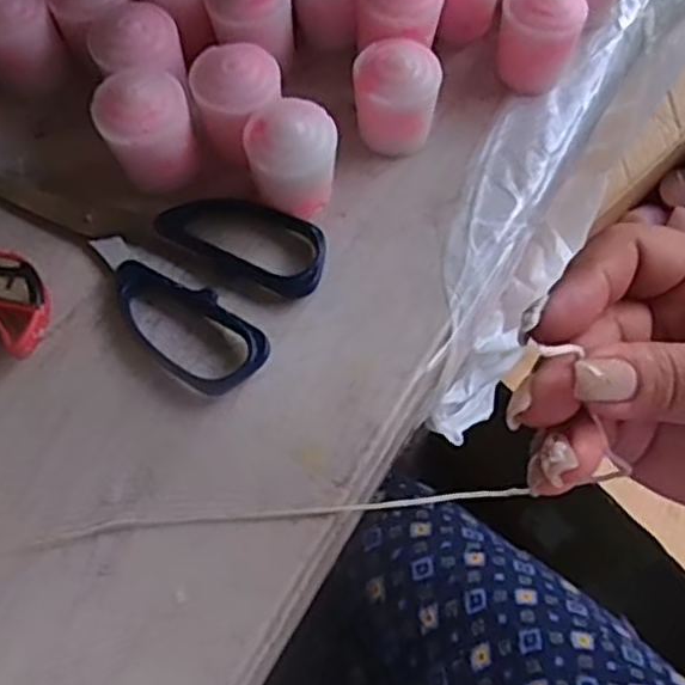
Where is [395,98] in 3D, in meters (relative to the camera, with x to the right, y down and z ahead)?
(0.023, -0.104, 0.349)

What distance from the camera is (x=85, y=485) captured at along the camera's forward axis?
0.32 m

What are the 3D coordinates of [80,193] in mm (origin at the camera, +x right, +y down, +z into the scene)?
(-118, -67, 374)

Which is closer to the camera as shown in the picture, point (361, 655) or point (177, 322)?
point (177, 322)

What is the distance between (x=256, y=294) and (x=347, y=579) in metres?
0.21

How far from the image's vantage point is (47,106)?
0.39 metres

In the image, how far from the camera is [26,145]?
386 mm

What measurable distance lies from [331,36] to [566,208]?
0.840 ft

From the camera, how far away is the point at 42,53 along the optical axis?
0.38m

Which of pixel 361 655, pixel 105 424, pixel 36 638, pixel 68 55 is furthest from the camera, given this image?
pixel 361 655

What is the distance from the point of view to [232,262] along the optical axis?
354 mm

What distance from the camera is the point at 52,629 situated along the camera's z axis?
0.980 feet

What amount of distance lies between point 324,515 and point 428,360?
0.08 meters

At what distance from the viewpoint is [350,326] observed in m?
0.35

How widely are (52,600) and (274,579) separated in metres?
0.08

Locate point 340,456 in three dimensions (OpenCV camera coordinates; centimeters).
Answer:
(-0.1, 4.6, 32.7)

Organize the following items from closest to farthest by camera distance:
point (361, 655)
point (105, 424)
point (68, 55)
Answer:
point (105, 424) < point (68, 55) < point (361, 655)

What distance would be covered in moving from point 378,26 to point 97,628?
0.902 ft

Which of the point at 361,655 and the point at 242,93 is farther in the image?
the point at 361,655

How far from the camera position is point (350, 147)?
387 mm

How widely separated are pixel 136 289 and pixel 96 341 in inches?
1.10

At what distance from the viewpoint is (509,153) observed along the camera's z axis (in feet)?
1.25
